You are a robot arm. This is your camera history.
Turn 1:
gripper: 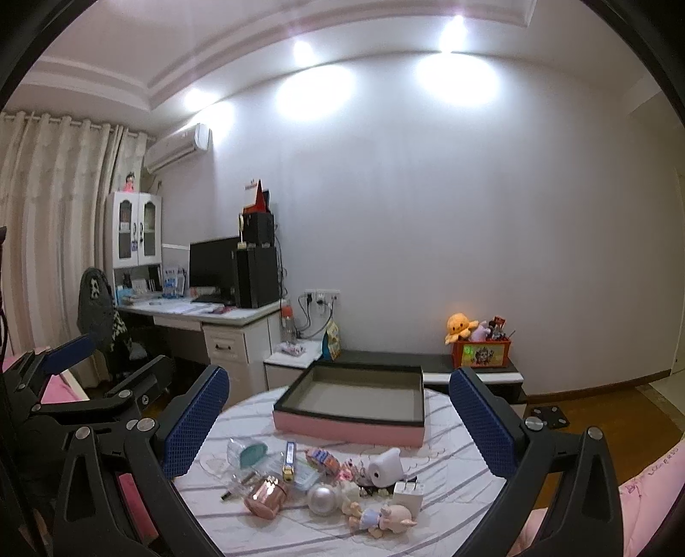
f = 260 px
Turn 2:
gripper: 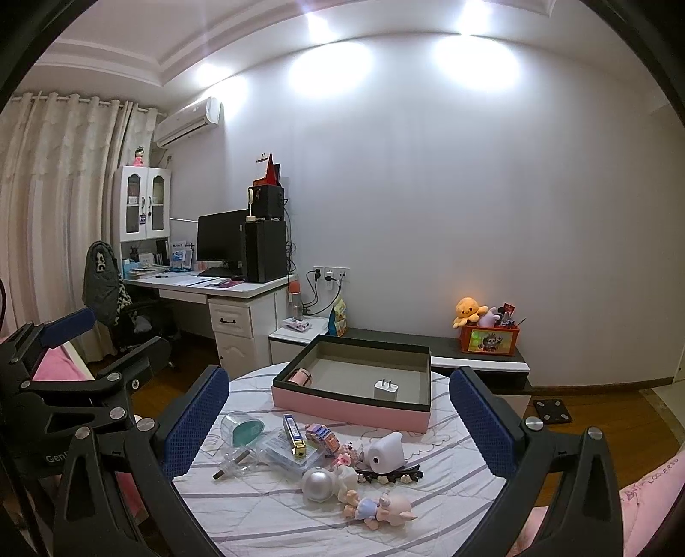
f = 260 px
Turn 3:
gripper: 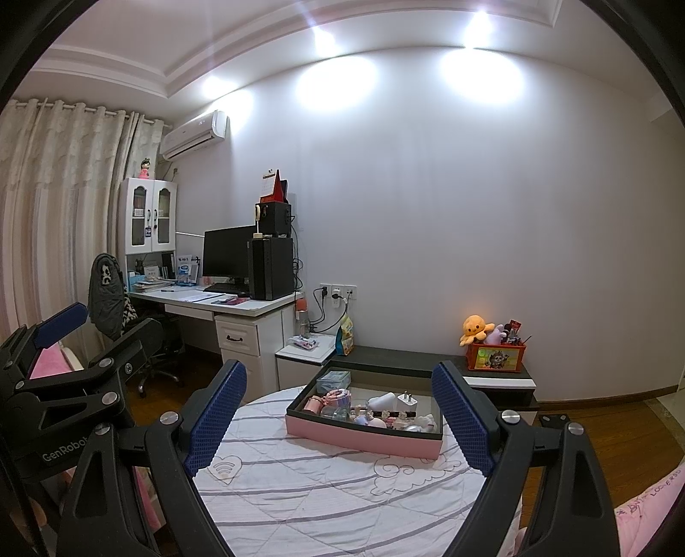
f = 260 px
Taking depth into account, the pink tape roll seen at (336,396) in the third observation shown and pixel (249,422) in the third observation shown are 7.2 inches apart.
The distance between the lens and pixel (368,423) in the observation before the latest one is 15.7 inches.
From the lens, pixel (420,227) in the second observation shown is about 56.7 inches away.
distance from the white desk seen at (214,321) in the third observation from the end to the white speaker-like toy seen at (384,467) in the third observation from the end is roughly 50.7 inches
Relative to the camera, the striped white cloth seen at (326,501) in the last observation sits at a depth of 11.2 inches.
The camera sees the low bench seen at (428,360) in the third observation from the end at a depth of 57.2 inches.
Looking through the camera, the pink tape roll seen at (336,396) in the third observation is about 19.2 inches away.
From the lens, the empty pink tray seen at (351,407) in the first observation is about 20.9 inches away.
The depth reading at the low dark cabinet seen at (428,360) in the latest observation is 56.2 inches.
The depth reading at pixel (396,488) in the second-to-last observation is 10.6 inches.
